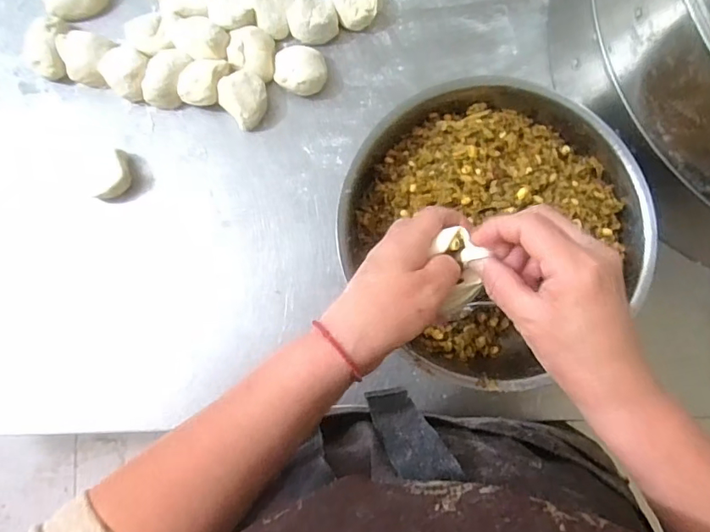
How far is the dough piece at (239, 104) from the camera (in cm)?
49.8
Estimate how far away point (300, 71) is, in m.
0.486
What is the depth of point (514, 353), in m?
0.410
